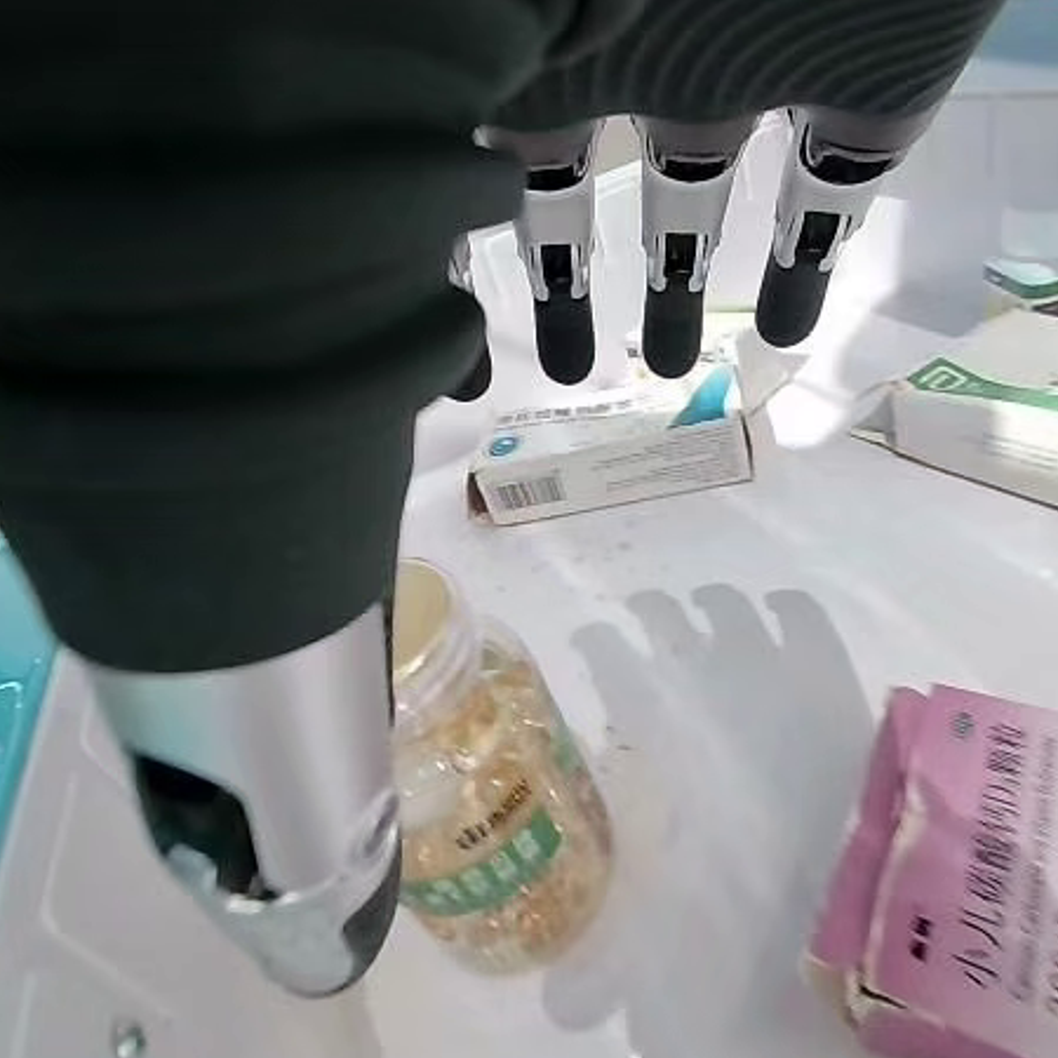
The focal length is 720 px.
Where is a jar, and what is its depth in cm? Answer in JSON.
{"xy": [506, 826], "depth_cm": 15.5}
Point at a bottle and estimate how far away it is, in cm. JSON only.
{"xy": [1054, 266], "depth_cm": 31.2}
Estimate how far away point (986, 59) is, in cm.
28.5
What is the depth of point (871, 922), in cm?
14.3
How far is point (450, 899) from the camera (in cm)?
15.7
